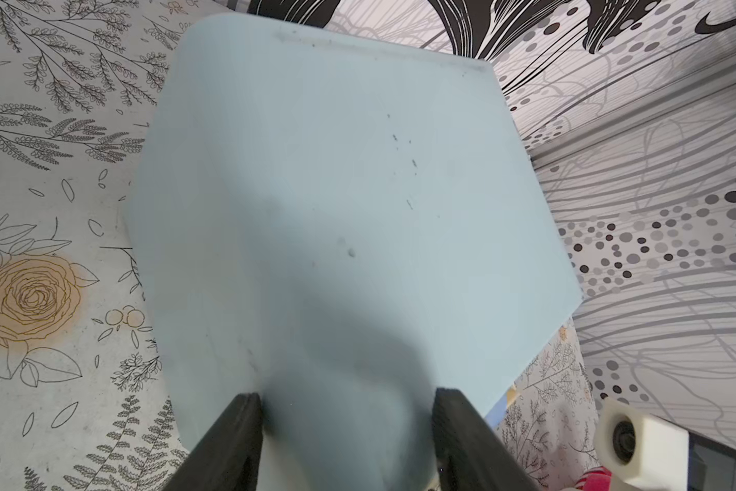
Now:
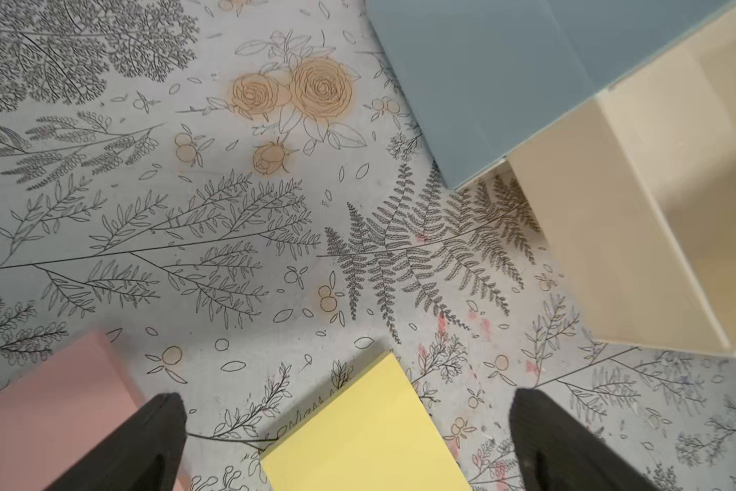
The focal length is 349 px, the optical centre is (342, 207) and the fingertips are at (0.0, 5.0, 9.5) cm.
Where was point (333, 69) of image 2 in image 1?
[58, 271]
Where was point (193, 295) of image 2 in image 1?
out of view
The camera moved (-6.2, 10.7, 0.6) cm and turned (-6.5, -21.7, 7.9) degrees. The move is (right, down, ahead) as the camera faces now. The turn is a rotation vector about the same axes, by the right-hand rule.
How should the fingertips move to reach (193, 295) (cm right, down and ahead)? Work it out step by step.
Match in image 1: out of view, so can't triangulate
Depth by eye ≈ 17.4 cm
Right of the camera ≈ -7.4 cm
Down from the camera ≈ 4.1 cm
From the fingertips = (right, down, depth) - fingertips = (-7.4, 4.1, 17.4) - (0.0, 5.0, 9.5) = (-7.4, -0.9, 7.9) cm
Is that point where the fingertips would close? no
